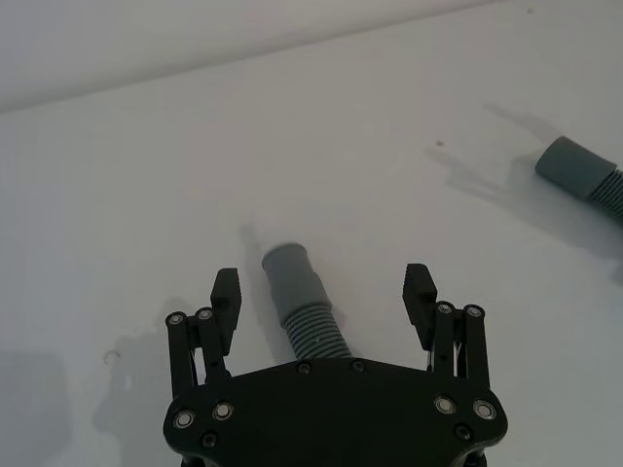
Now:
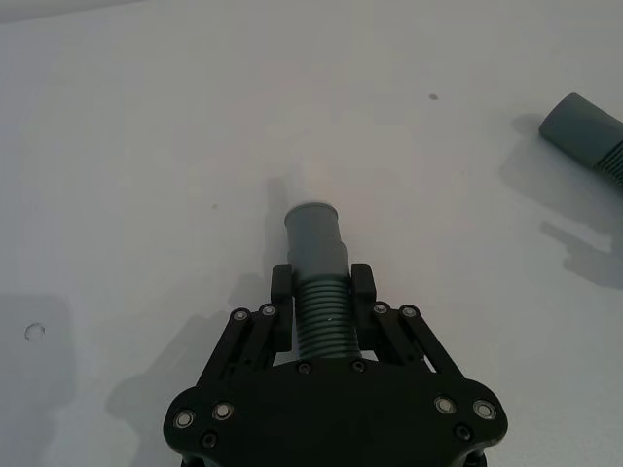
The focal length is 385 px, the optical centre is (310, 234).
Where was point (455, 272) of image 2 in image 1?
[469, 294]
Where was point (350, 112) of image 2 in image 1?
[370, 159]
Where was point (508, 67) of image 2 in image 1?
[505, 114]
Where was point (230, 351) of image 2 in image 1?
on the gripper
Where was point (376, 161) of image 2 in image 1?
[394, 201]
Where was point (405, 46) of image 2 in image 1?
[413, 100]
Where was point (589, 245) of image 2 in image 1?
[588, 267]
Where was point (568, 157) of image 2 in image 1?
[564, 190]
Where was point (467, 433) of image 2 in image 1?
on the gripper
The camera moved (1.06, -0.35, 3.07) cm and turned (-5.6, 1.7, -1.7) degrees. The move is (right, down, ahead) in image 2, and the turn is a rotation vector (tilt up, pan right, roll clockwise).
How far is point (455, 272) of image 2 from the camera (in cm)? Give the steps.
Match in image 1: (469, 294)
Lens distortion: small
With the camera's turn undone = (469, 294) rotated by (5.6, -1.7, 1.7) degrees = (453, 260)
Disparity in y = 260 - 272 = -12 px
Pixels from centre = 260 - 234 = 26 px
Depth = (focal length * move down - pixels from centre * move ahead) / disparity = (385 * (-0.35) - 26 * 3.07) / (-12) = (-134.75 - 79.82) / (-12) = -214.57 / (-12) = 17.9 cm
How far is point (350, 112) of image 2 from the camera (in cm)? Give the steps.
Match in image 1: (370, 159)
Lens distortion: small
With the camera's turn undone = (370, 159) rotated by (5.6, -1.7, 1.7) degrees = (362, 121)
Disparity in x = 362 - 350 = 12 px
Pixels from centre = 362 - 310 = 52 px
Depth = (focal length * move right - pixels from centre * move ahead) / disparity = (385 * 1.06 - 52 * 3.07) / 12 = (408.1 - 159.64) / 12 = 248.46 / 12 = 20.7 cm
